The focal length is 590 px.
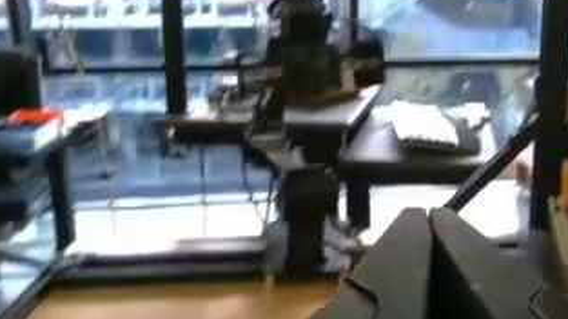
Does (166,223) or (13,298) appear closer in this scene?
(13,298)

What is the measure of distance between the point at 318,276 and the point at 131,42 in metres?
2.88

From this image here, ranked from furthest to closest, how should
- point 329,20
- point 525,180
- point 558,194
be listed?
point 525,180 → point 558,194 → point 329,20

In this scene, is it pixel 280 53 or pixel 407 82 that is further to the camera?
pixel 407 82

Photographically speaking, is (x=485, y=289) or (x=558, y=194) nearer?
(x=485, y=289)

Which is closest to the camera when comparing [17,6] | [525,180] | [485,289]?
[485,289]

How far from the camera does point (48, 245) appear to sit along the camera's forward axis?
2953 millimetres

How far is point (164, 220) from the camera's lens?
9.956 ft

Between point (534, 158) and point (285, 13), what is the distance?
16.72 inches

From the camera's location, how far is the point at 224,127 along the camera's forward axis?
136.9 centimetres

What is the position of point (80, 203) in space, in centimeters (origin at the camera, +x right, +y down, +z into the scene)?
(-103.7, 22.6, 325.7)

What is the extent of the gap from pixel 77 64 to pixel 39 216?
1023mm

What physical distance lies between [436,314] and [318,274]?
0.82 metres

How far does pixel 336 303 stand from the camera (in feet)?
0.23

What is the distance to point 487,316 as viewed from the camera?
0.213 feet

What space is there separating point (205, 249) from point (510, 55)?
3139 mm

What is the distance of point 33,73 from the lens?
293.3 cm

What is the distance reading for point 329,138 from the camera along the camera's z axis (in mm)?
1288

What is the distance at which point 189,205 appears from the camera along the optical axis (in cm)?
323.1

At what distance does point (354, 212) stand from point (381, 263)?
4.177ft

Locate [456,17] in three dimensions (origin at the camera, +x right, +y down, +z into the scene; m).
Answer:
(1.085, -0.897, 3.548)

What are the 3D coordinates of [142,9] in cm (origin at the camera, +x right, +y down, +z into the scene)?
(-78.8, -85.4, 345.4)

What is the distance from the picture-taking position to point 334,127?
50.55 inches
